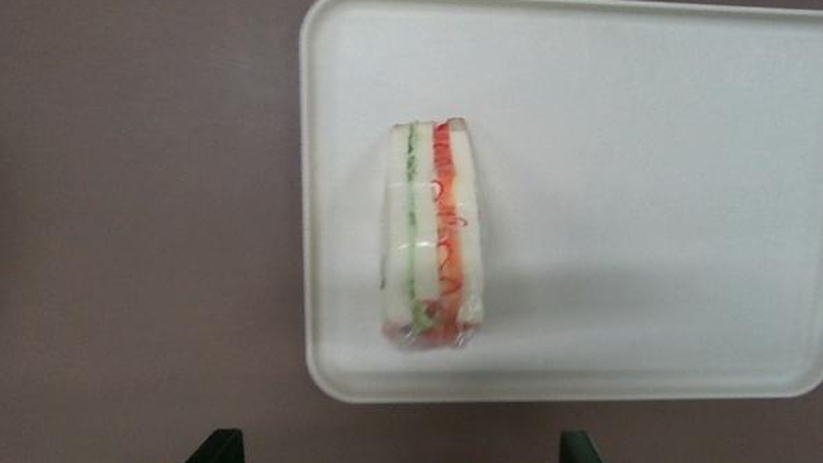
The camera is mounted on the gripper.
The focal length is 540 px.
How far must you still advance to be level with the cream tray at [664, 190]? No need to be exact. 21 cm
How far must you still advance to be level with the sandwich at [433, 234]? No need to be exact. 13 cm
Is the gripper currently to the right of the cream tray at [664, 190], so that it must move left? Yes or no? No
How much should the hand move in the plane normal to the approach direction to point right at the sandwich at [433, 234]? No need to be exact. 1 cm to the right; 5 cm up
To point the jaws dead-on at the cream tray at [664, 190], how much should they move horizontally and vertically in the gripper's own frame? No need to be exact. 16 cm to the right; 7 cm up
